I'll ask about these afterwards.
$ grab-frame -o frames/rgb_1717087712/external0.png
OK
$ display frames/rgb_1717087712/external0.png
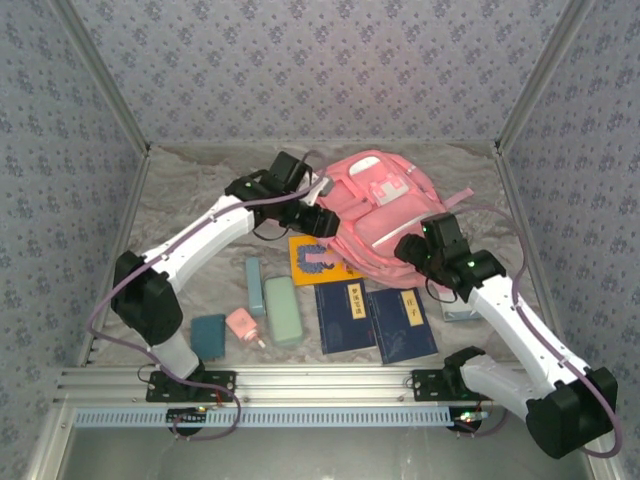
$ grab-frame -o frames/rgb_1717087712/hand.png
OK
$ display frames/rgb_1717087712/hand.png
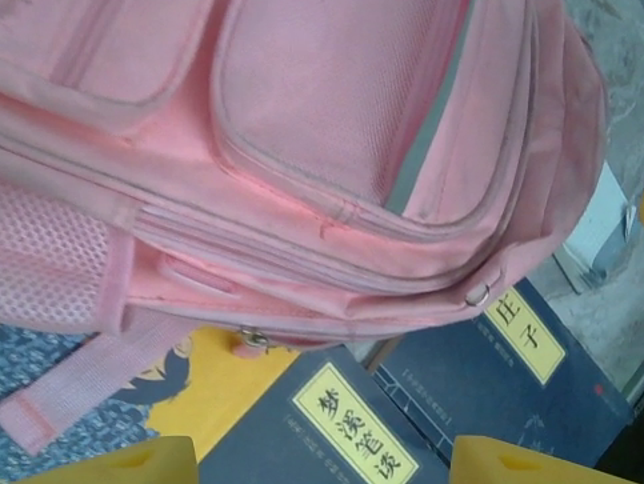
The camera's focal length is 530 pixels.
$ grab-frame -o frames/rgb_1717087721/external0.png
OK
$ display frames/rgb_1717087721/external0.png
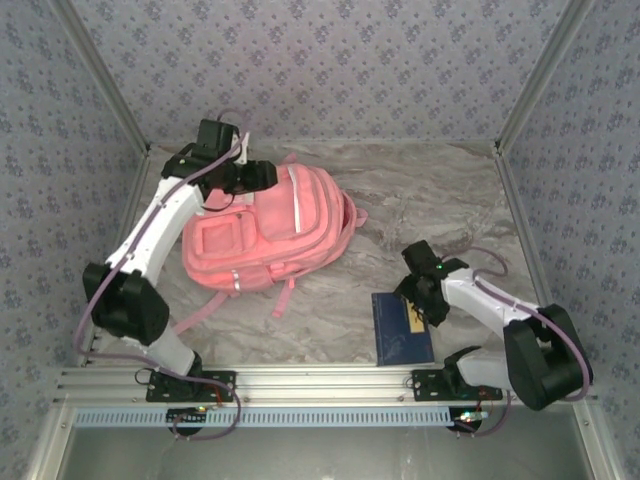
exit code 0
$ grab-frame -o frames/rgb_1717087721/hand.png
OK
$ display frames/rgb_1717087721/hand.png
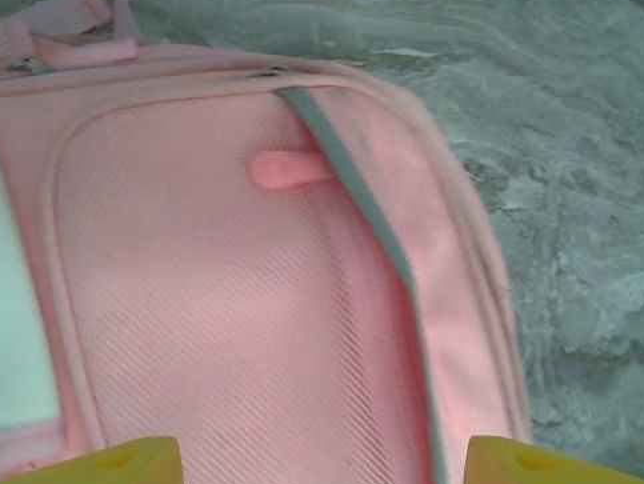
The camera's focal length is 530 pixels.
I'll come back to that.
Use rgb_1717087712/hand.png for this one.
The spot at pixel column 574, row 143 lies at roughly 32 centimeters from the camera.
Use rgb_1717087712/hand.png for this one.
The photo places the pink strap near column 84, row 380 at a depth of 23 centimeters.
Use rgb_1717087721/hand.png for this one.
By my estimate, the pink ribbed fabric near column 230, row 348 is 18 centimeters from the camera.
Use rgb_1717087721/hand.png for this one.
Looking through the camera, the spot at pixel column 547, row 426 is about 43 centimeters away.
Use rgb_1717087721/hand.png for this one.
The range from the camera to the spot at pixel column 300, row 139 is 20 centimeters.
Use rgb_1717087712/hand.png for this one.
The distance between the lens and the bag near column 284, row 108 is 22 centimeters.
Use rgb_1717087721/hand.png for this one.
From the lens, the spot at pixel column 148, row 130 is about 19 centimeters away.
